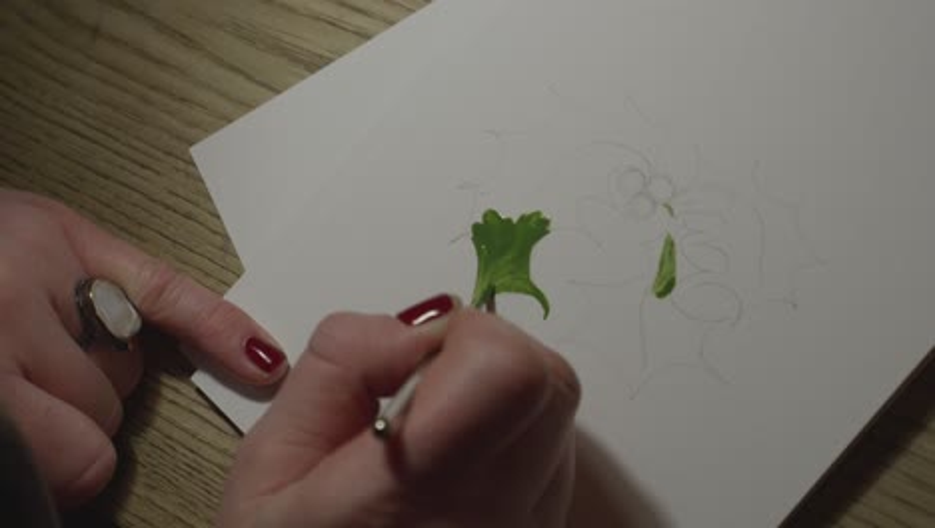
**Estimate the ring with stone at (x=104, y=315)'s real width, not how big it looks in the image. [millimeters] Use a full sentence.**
To fit around the ring with stone at (x=104, y=315), the fingers should spread 23 mm.

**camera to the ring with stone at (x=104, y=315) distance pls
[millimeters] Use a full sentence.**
The distance between the camera and the ring with stone at (x=104, y=315) comes out to 381 mm.

